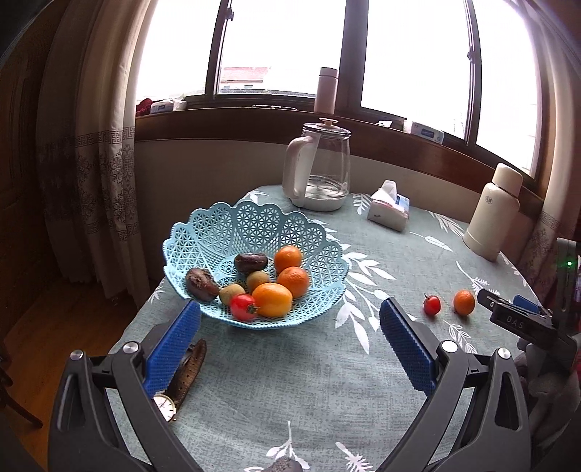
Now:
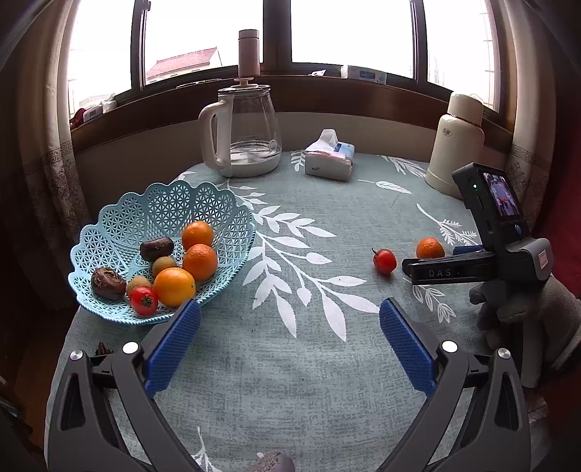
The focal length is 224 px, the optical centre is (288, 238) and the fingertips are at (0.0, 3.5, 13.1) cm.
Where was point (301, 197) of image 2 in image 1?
[367, 240]
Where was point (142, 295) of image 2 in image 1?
[249, 303]
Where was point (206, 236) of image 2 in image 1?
[298, 260]
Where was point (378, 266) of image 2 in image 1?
[427, 308]
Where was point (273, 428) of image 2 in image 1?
[351, 422]
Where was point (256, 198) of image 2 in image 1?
[330, 233]
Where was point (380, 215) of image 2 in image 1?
[428, 266]
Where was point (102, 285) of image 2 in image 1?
[201, 285]
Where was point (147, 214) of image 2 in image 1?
[235, 226]
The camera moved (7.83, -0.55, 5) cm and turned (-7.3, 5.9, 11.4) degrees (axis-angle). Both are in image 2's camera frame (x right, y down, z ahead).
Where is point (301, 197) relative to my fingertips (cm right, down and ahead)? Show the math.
Match in image 1: (367, 240)
Lens distortion: too large to triangulate
Depth by eye ≈ 36.0 cm
Right of the camera = (x − centre x) × depth / focal length = (301 − 288) × 36.0 / 224 = 2.1 cm
Down from the camera = (y − centre y) × depth / focal length = (197 − 238) × 36.0 / 224 = -6.6 cm
Offset = (right, down, depth) − fingertips = (2.1, -6.6, 36.0) − (0.0, 3.5, 13.1) = (2.1, -10.1, 22.9) cm
Between the fingers? no
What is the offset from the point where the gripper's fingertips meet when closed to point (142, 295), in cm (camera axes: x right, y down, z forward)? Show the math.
Match in image 1: (249, 303)
Lens distortion: too large to triangulate
Depth by eye ≈ 16.1 cm
Right of the camera ≈ -12.7 cm
Down from the camera ≈ 5.0 cm
Offset = (right, down, depth) − fingertips = (-12.7, 5.0, 16.1) − (0.0, 3.5, 13.1) = (-12.7, 1.5, 3.0) cm
Between the fingers? no
